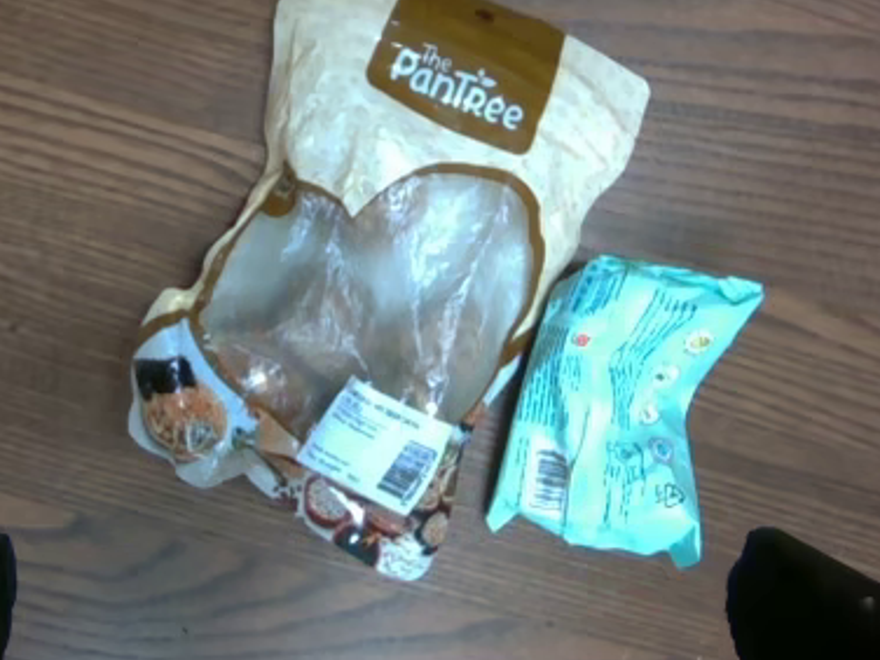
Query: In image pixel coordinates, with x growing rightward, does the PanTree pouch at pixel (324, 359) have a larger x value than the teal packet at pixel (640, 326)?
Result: no
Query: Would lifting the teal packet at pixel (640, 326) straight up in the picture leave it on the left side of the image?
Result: no
